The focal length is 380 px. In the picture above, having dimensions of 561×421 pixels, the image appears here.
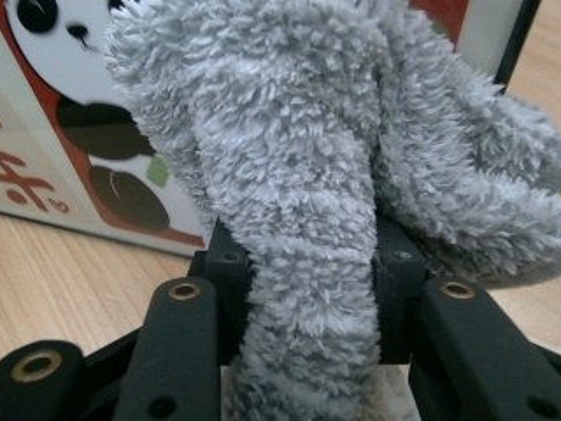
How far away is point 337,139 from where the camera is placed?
7.7cm

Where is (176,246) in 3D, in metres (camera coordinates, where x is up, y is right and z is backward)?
(-0.018, -0.054, -0.193)

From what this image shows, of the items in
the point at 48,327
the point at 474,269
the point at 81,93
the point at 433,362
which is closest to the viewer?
the point at 433,362

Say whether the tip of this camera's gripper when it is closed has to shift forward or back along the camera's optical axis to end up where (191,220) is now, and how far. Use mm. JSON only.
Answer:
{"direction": "forward", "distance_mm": 57}

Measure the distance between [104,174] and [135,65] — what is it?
0.097m

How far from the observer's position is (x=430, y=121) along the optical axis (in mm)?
81

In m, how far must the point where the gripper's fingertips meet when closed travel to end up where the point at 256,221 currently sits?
0.035

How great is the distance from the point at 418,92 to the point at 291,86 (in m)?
0.026

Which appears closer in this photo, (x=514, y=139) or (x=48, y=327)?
(x=514, y=139)

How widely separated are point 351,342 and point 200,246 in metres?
0.122

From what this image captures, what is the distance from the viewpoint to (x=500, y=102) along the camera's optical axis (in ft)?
0.261

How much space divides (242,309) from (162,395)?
31 mm

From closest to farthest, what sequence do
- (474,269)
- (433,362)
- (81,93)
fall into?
(433,362) < (474,269) < (81,93)

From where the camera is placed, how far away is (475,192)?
0.082 metres

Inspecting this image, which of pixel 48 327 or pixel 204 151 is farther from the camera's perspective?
pixel 48 327

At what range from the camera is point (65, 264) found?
0.704 feet

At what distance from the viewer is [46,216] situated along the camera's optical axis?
0.215 m

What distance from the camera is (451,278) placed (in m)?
0.076

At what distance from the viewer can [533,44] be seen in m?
0.211

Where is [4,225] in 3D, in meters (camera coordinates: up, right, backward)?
(-0.009, -0.176, -0.234)

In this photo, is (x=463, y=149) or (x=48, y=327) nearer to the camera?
(x=463, y=149)

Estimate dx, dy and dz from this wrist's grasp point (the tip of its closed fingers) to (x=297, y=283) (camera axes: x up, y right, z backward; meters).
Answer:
(-0.008, -0.002, 0.036)

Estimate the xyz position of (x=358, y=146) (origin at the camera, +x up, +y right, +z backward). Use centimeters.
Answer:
(1.3, 1.6, -8.0)

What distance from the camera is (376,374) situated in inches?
3.03

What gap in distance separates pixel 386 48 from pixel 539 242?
0.174ft

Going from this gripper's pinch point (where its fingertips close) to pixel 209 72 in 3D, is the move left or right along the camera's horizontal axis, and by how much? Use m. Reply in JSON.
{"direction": "left", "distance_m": 0.019}
